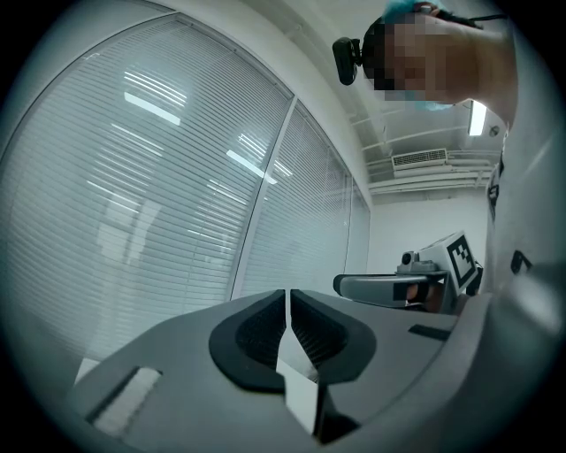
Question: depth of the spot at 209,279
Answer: 406 mm

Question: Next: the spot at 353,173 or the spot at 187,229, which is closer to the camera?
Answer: the spot at 187,229

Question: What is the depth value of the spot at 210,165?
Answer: 406 mm

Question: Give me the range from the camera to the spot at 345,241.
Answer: 1210 mm

